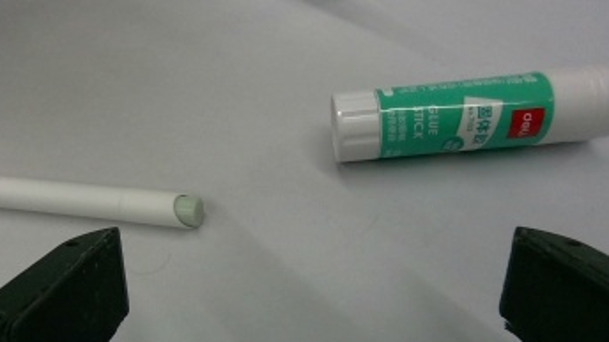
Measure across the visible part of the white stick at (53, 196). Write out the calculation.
Real span ≈ 1.1 cm
Opposite edges: (51, 212), (55, 182)
Apparent span = √((55 - 51)² + (212 - 182)²) = 30 px
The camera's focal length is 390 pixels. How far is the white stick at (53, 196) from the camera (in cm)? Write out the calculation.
Depth = focal length · real span / apparent span = 390 · 1.1 / 30 = 14.3 cm
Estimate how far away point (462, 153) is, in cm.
14.6
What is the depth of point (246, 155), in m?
0.156
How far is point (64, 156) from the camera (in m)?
0.166
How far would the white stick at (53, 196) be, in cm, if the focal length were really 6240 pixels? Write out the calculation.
Depth = focal length · real span / apparent span = 6240 · 1.1 / 30 = 228.8 cm
